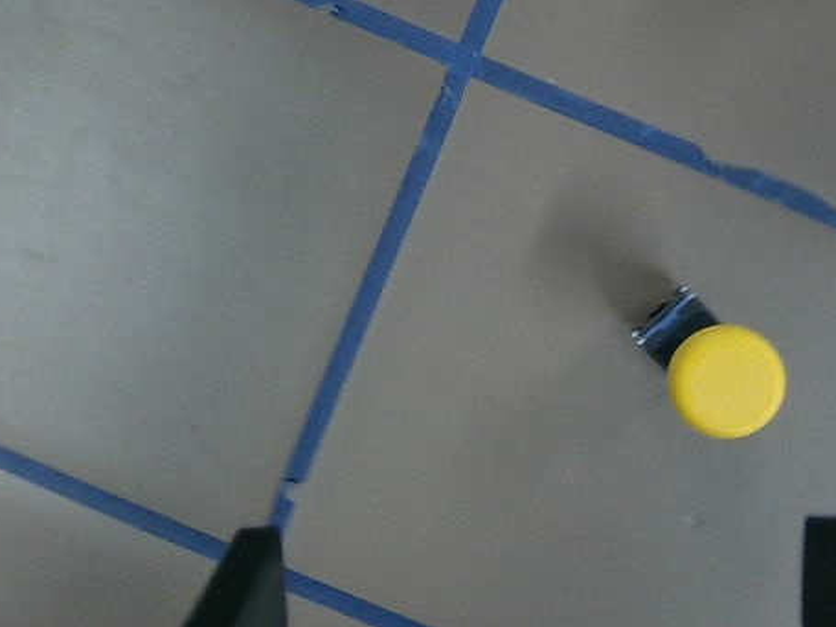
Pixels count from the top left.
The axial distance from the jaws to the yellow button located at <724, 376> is 4.9 in.
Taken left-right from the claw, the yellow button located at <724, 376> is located 2.8 in to the right.
